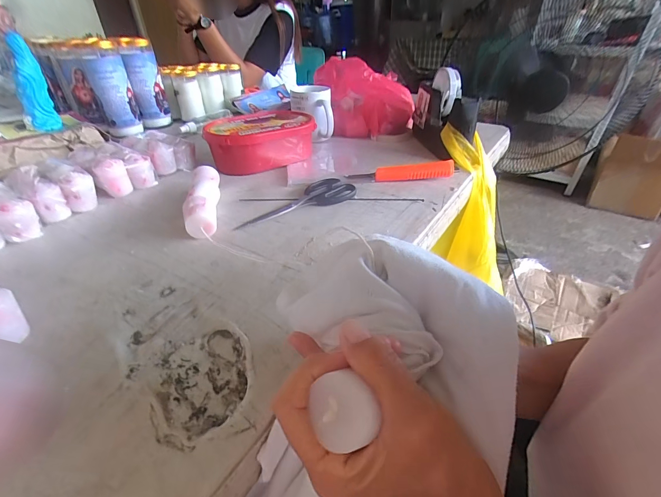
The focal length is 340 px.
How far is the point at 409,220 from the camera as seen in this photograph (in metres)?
0.434

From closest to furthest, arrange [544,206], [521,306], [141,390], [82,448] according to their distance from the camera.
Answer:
[82,448] → [141,390] → [521,306] → [544,206]

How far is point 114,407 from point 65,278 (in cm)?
18.9

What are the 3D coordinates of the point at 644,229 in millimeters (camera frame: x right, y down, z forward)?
(1681, -103, 1793)

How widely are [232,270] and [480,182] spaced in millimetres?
444

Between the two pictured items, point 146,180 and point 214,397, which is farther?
point 146,180

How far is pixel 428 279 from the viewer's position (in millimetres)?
216

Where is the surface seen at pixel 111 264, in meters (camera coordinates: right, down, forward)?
(-0.241, 0.017, 0.369)

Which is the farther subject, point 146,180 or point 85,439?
point 146,180

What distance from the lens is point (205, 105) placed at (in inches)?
37.26

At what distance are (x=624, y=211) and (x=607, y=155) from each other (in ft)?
1.090

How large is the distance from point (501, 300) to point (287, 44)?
6.083 feet

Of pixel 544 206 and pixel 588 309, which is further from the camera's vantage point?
pixel 544 206

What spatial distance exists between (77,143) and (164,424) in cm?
63.0

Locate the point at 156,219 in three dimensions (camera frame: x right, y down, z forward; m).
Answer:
(-0.232, -0.038, 0.447)

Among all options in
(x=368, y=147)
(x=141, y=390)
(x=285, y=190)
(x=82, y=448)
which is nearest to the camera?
(x=82, y=448)

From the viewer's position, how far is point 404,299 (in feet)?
0.691

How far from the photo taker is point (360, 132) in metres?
0.705

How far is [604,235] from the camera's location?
1.763 m

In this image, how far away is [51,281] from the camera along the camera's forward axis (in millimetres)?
348

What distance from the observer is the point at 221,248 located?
38.2 cm

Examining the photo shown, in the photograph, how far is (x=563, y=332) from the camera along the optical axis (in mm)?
915

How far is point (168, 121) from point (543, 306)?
3.883 ft
